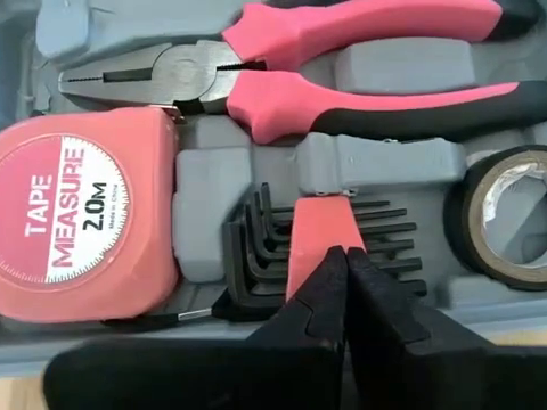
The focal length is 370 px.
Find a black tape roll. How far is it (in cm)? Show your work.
Pixel: (529, 277)
Edges: (526, 146), (526, 289)
Size in the image = 289 - 146 = 143 px
Physical size ≈ 4.6 cm
Depth = focal length · physical size / size in the image = 370 · 4.6 / 143 = 11.9 cm
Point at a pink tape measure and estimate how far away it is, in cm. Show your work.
Pixel: (63, 254)
Edges: (64, 115), (64, 321)
Size in the image = 321 - 115 = 206 px
Physical size ≈ 6.0 cm
Depth = focal length · physical size / size in the image = 370 · 6.0 / 206 = 10.8 cm
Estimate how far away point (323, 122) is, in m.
0.121
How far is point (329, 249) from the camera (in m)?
0.104
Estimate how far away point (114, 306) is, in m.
0.104
